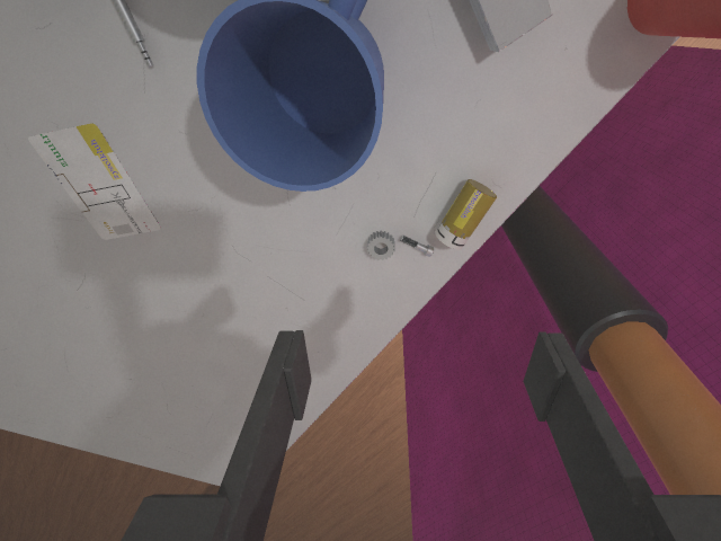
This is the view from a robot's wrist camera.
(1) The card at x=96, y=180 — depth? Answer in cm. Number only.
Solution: 29.7
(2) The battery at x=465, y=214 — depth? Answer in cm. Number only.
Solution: 26.4
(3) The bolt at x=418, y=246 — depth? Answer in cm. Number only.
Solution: 30.2
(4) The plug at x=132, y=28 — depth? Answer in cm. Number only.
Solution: 23.2
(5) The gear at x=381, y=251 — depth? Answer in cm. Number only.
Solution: 31.0
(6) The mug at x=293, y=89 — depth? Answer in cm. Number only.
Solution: 24.5
